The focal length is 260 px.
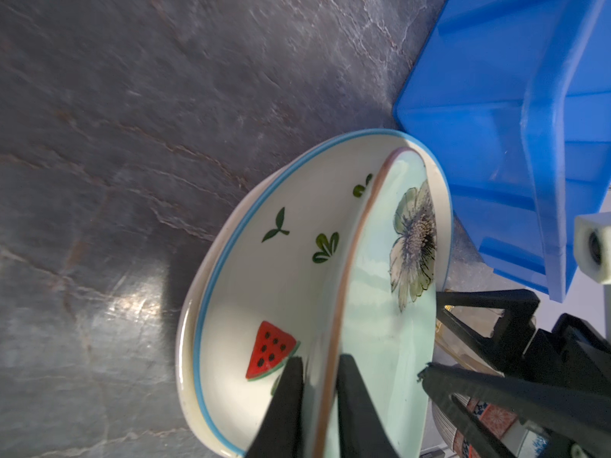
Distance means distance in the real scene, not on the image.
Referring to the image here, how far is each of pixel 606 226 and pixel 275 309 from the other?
0.599 feet

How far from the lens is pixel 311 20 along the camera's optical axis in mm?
136

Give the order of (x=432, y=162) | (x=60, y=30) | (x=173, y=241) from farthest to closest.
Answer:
(x=432, y=162), (x=173, y=241), (x=60, y=30)

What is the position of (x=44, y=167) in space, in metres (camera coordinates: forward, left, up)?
(0.094, 0.091, 0.020)

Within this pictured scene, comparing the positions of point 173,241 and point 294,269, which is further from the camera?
point 294,269

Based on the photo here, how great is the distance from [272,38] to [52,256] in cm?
12.9

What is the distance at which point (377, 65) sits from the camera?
0.172m

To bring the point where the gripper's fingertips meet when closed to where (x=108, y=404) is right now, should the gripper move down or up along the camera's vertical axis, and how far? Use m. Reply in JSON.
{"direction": "down", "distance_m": 0.028}

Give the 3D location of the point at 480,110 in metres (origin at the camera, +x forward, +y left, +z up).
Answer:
(0.137, -0.097, 0.061)

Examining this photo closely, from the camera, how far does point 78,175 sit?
0.100 metres

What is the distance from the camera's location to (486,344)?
21.5 cm

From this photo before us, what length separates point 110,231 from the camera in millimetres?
110

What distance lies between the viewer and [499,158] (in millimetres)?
163

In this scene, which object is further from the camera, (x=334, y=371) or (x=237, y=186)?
(x=237, y=186)

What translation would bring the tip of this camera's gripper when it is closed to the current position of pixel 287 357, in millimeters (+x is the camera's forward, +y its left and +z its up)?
(61, 13, -22)

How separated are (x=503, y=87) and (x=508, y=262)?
10.38 inches

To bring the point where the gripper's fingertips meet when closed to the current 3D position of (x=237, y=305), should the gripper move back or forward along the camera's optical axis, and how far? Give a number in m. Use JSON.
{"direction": "forward", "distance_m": 0.036}

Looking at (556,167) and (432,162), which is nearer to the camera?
(556,167)

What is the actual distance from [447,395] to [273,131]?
16.5 cm

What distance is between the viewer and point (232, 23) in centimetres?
11.6

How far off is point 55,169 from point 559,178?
0.239 metres

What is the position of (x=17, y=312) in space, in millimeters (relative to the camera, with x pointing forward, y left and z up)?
(100, 106, -29)

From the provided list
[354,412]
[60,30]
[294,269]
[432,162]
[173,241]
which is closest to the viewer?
[354,412]

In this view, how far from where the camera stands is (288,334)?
0.153 metres

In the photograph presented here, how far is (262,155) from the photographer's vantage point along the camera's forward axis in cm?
14.0

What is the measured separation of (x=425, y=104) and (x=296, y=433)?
0.180 m

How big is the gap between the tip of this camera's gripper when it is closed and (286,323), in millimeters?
58
